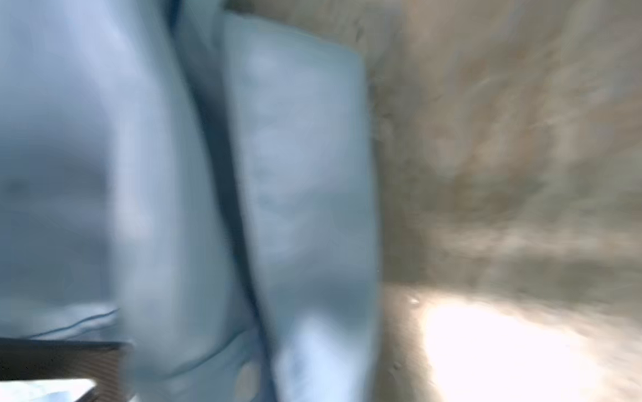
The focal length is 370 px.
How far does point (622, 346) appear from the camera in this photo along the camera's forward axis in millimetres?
106

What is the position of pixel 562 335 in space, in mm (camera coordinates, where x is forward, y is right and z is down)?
(111, 66, 36)

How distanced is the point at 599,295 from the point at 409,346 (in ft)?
0.175

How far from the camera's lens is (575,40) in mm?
98

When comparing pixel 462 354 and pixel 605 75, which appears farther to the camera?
pixel 462 354

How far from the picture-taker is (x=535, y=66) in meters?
0.102

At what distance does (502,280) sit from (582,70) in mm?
53

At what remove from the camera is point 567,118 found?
101 mm

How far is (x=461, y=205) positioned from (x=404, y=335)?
0.046 m

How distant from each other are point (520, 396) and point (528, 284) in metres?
0.035

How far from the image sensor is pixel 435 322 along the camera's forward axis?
12.5 centimetres

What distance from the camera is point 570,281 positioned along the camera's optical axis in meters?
0.107

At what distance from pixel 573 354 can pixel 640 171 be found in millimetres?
48

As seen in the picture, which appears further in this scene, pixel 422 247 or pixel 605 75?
pixel 422 247

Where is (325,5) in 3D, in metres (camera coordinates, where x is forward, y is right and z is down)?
(0.118, 0.000, -0.054)

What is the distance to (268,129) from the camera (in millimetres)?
100

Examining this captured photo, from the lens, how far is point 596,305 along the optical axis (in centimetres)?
10.6

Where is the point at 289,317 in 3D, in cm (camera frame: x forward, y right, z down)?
(11.1, -1.0, 3.3)

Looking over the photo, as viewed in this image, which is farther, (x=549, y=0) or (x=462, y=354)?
(x=462, y=354)

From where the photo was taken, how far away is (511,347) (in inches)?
4.60

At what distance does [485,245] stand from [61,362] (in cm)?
12.8
